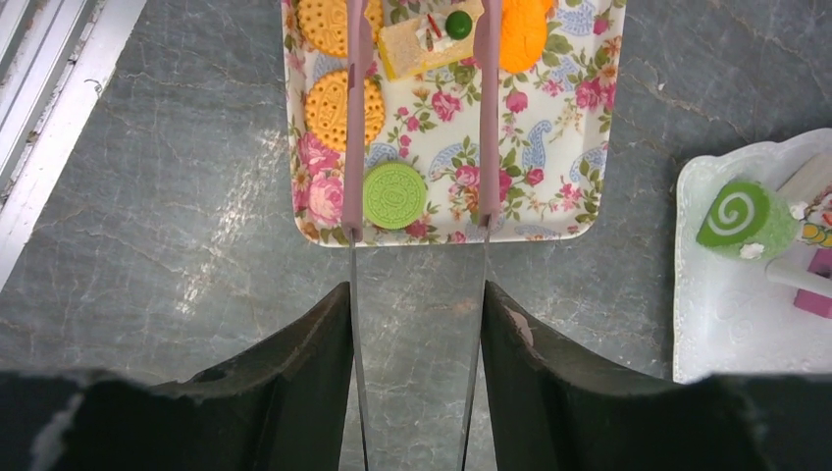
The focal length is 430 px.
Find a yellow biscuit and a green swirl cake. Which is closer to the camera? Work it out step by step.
Yellow biscuit: at (328, 93), depth ≈ 25.1 cm
Green swirl cake: at (750, 226), depth ≈ 30.8 cm
Compare the depths: 25.1 < 30.8
Closer to the camera: yellow biscuit
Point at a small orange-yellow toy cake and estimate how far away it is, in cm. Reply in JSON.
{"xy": [429, 41], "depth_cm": 23.0}
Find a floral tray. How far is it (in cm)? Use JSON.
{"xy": [558, 97], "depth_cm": 29.2}
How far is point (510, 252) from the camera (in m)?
0.32
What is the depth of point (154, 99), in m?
0.24
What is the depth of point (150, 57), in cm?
24.0
